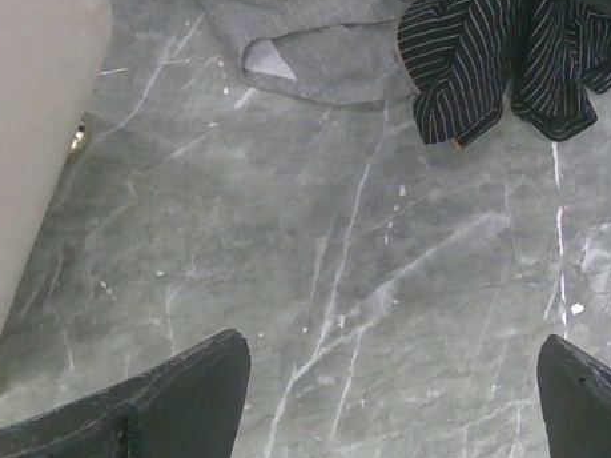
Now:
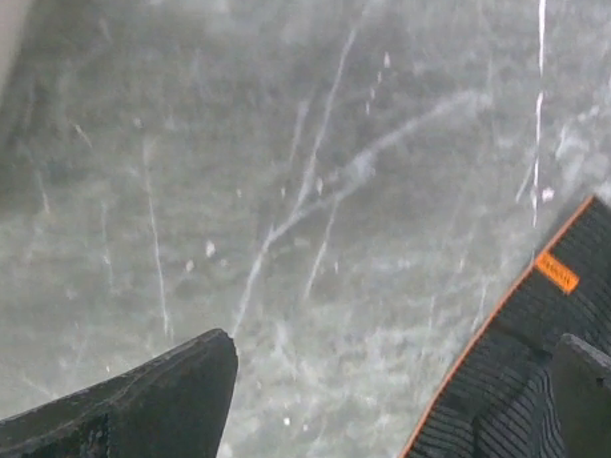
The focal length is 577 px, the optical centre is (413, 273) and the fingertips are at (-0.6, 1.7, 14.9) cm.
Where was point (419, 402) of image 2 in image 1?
out of view
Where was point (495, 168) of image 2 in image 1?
[520, 287]
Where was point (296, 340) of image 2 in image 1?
out of view
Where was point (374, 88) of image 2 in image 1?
[392, 219]
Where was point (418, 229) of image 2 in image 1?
[445, 356]
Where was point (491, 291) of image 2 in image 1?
[526, 414]
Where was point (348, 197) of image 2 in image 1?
[371, 330]
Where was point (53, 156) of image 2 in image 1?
[79, 313]
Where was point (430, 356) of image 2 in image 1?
out of view
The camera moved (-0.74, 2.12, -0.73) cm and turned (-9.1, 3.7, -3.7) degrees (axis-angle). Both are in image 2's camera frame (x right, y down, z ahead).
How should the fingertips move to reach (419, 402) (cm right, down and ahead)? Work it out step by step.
In image 1: out of view, so can't triangulate
Depth by eye ~ 34.3 cm
Right of the camera = (x - centre x) * depth / focal length = (419 - 413) * 34.3 / 577 = 0.4 cm
Down from the camera = (y - centre y) * depth / focal length = (402 - 273) * 34.3 / 577 = 7.7 cm
From the fingertips = (right, down, depth) - fingertips = (0.4, 7.7, 34.3) - (-0.6, 1.7, 14.9) = (1.0, 6.0, 19.4) cm
Between the fingers? no
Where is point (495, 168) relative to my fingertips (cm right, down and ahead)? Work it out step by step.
In image 1: (520, 287)
Lens distortion: small
Without the rotation = (520, 287) rotated by (9.1, -3.7, 3.7) degrees = (484, 201)
Shift in y = 201 - 168 = 33 px
Pixels from centre = 201 - 273 = -72 px
Depth = (focal length * move down - pixels from centre * move ahead) / shift = (577 * 2.12 - (-72) * (-0.73)) / 33 = (1223.24 - 52.56) / 33 = 1170.68 / 33 = 35.5 cm
Right of the camera = (x - centre x) * depth / focal length = (495 - 413) * 35.5 / 577 = 5.0 cm
Down from the camera = (y - centre y) * depth / focal length = (168 - 273) * 35.5 / 577 = -6.5 cm
From the fingertips = (right, down, depth) - fingertips = (5.0, -6.5, 35.5) - (-0.6, 1.7, 14.9) = (5.6, -8.2, 20.6) cm
Between the fingers? no
